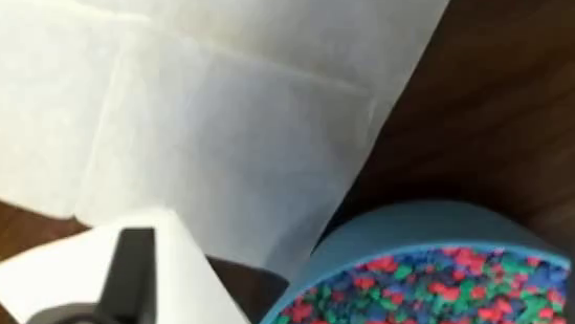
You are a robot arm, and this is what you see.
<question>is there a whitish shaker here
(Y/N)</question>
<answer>N</answer>
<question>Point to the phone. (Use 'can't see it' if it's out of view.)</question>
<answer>can't see it</answer>
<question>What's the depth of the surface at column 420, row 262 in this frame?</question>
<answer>33.3 centimetres</answer>
